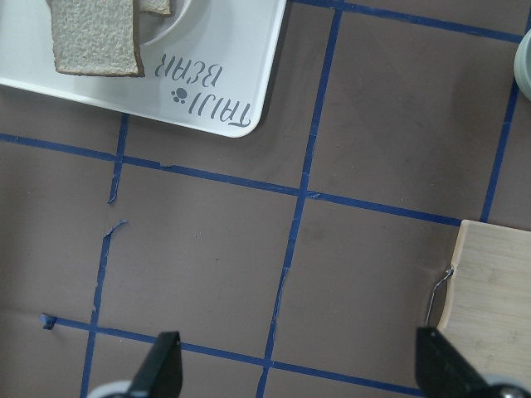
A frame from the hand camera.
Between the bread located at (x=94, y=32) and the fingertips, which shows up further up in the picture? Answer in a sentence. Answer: In the picture, the bread located at (x=94, y=32) appears further up.
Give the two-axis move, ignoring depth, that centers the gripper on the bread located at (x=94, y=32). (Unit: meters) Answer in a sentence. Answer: Slide 0.204 m to the left and 0.218 m up.
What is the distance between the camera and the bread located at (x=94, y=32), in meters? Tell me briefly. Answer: About 0.424 m from the camera.
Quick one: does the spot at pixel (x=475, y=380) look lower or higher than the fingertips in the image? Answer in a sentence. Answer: In the image, the spot at pixel (x=475, y=380) appears lower than the fingertips.
